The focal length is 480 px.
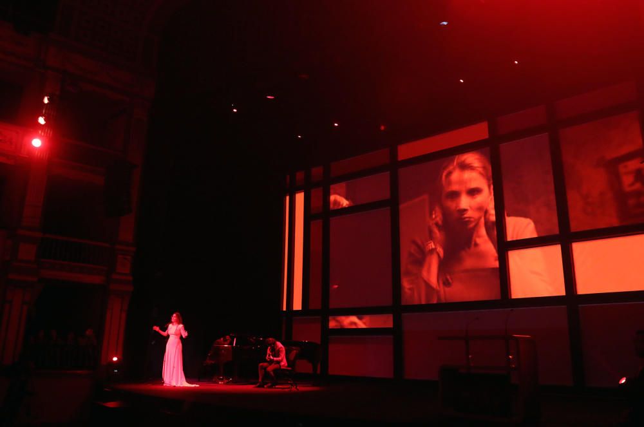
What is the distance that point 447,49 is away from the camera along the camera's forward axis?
312 inches

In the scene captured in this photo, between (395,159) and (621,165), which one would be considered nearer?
(621,165)

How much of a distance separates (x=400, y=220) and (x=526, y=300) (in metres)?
2.83

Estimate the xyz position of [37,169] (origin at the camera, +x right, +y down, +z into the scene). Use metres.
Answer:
(-5.93, -0.91, 10.06)

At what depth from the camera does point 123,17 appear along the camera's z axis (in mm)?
11172

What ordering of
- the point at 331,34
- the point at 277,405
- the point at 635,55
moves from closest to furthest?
the point at 277,405, the point at 635,55, the point at 331,34

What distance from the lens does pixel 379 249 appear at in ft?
32.0

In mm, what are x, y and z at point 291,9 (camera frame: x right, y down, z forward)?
(-549, -3650, 8648)

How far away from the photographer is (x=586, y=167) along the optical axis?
7.54m

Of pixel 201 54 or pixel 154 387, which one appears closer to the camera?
pixel 154 387

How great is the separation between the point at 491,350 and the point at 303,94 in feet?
19.3

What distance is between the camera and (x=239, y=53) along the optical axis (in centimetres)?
998

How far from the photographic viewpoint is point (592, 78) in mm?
7570

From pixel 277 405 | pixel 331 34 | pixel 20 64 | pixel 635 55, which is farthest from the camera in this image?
pixel 20 64

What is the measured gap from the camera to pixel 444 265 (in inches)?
340

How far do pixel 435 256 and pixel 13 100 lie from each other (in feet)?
32.7

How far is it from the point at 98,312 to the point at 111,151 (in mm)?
3597

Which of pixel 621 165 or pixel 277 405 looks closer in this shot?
pixel 277 405

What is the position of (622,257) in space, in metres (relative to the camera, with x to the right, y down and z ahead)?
(4.39, 0.65, 7.04)

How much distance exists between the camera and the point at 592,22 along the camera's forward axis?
6961 mm

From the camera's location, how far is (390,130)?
998cm

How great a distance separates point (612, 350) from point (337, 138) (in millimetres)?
6477

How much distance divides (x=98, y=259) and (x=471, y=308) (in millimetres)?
7787
